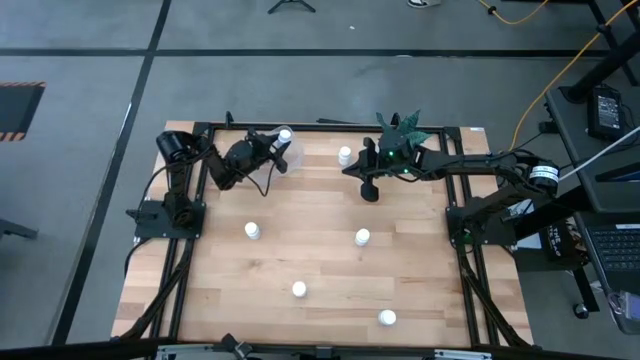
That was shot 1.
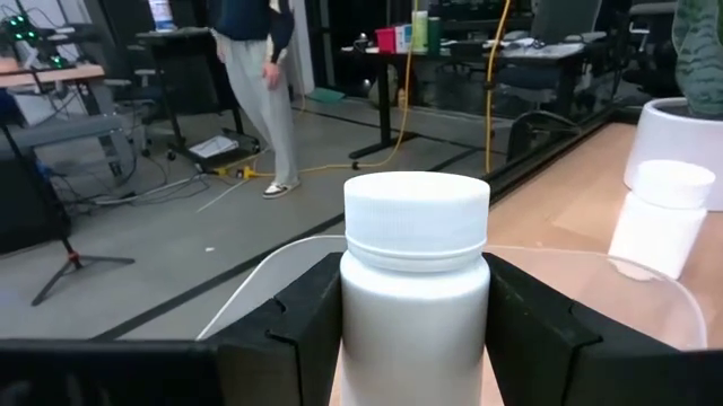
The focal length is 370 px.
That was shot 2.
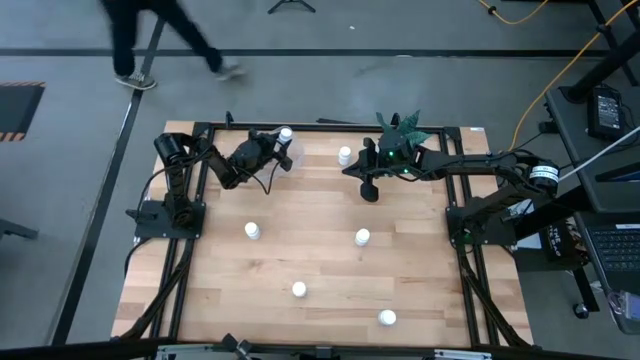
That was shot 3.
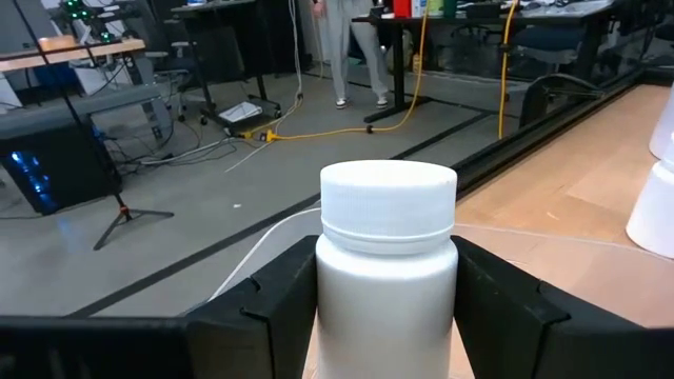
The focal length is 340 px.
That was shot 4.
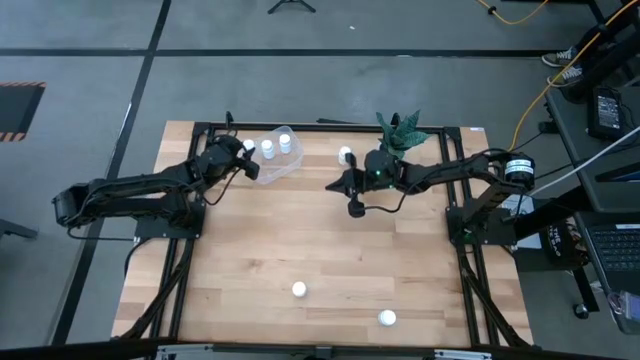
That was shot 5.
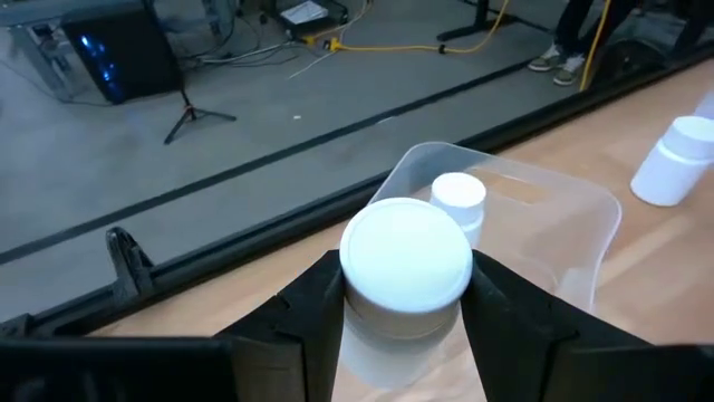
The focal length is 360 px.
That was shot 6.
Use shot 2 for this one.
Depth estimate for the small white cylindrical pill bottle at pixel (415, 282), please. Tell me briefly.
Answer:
Looks like 0.09 meters.
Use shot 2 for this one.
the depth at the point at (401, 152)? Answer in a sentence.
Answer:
I'd estimate 2.73 meters.
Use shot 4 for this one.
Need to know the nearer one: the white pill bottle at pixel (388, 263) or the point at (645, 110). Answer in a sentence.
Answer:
That would be the white pill bottle at pixel (388, 263).
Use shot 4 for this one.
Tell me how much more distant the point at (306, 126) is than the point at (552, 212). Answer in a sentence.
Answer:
My estimate is 2.44 meters.
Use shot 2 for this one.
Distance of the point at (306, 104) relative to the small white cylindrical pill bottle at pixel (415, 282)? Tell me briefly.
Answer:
Roughly 4.38 meters in a straight line.
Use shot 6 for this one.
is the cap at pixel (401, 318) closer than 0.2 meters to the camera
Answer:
yes
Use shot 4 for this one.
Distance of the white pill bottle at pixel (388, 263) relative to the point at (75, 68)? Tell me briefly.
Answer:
About 2.90 meters.
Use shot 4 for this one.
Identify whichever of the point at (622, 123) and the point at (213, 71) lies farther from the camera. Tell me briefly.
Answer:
The point at (213, 71), by depth.
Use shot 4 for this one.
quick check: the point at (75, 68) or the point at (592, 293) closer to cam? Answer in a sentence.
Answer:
That would be the point at (592, 293).
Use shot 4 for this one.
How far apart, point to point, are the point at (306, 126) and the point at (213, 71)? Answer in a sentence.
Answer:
It comes to 1.20 meters.
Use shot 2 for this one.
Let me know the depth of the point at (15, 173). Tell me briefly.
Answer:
Close to 1.74 meters.
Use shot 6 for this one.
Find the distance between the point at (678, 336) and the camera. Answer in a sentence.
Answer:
The point at (678, 336) sits about 0.23 meters away.
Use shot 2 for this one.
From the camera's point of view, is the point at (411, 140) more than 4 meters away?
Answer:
no
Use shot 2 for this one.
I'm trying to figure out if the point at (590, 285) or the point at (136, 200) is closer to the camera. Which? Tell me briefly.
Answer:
Looks like the point at (590, 285).
